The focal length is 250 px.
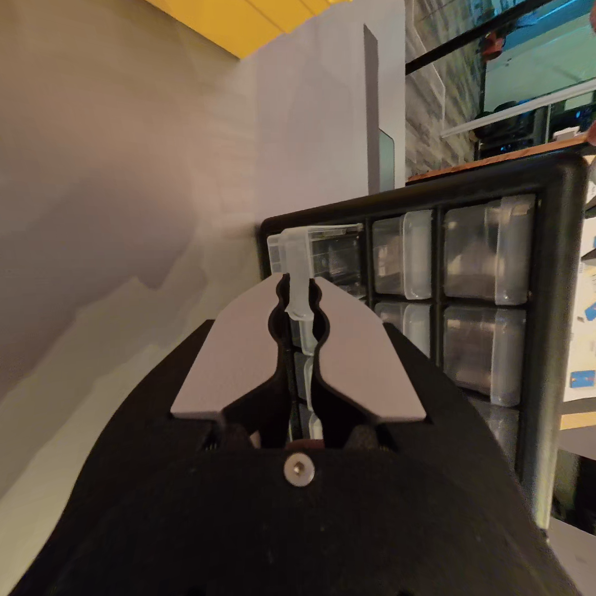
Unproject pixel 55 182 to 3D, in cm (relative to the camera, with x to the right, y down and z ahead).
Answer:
(-13.3, -6.3, 13.7)

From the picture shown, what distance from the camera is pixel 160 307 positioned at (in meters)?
0.181

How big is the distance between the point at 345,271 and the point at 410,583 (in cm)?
17.4

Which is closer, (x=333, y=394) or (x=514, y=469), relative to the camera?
(x=333, y=394)

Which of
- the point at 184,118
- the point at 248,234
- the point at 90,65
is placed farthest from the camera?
the point at 248,234

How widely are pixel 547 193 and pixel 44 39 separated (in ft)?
0.854

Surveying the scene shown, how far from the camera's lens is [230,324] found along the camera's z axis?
0.301 ft

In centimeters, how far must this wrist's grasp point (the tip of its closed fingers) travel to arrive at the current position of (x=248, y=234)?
11.6

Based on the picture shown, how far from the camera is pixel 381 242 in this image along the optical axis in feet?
0.585

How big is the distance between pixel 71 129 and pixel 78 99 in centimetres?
1.8

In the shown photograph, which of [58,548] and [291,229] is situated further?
[291,229]

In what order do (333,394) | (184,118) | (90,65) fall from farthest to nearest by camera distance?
(184,118)
(90,65)
(333,394)

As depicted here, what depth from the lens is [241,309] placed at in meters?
0.099

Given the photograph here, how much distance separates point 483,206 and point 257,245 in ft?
0.587

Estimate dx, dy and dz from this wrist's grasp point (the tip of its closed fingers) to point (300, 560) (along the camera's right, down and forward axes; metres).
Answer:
(0.000, 0.051, -0.105)

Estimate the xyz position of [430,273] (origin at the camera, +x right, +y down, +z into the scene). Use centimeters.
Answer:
(8.5, -1.6, 16.0)

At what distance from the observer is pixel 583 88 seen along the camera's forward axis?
2509mm

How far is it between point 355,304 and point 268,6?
0.212 meters

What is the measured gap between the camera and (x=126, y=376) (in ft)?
0.549

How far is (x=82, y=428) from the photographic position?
0.496 feet

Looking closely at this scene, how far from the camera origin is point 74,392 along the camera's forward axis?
5.82 inches

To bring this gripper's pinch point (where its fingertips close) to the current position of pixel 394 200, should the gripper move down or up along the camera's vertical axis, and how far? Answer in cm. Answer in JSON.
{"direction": "up", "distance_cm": 5.0}

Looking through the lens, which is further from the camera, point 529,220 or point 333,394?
point 529,220

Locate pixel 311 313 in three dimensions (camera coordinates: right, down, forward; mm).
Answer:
(9, 11, 171)

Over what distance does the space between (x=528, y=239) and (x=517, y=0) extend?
23.679 feet

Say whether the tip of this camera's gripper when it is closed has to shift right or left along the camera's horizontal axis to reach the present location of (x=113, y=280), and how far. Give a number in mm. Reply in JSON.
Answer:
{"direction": "left", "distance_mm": 118}

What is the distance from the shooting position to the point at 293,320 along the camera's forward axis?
25.2 cm
